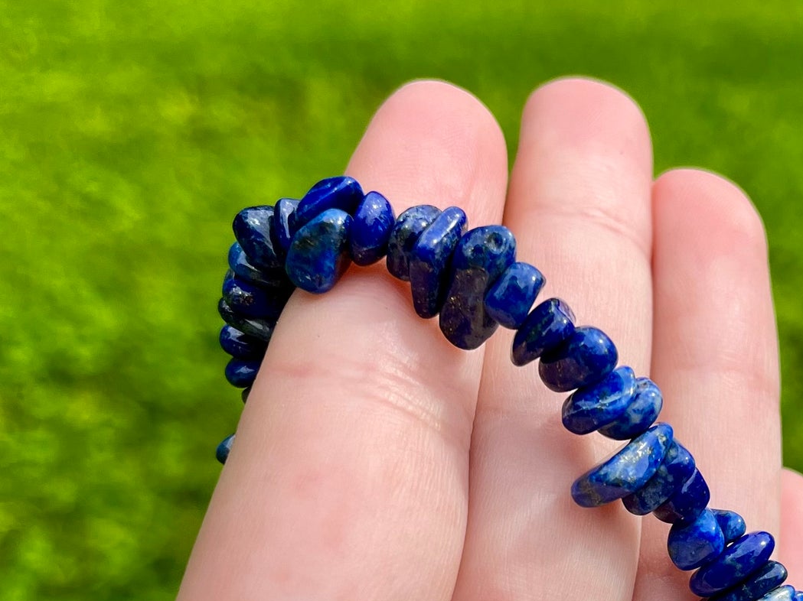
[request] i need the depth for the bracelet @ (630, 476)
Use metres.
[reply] Around 0.180 m.
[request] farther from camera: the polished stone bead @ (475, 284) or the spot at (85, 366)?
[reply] The spot at (85, 366) sits farther back.
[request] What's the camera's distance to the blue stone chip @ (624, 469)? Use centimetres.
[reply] The blue stone chip @ (624, 469) sits about 18.0 cm away.
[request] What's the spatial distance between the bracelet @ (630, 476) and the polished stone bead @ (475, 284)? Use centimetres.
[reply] Roughly 2.8 cm.
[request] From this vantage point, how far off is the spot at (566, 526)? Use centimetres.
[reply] Roughly 18.7 cm from the viewpoint.
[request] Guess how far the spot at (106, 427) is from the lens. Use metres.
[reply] It's about 0.253 m away.
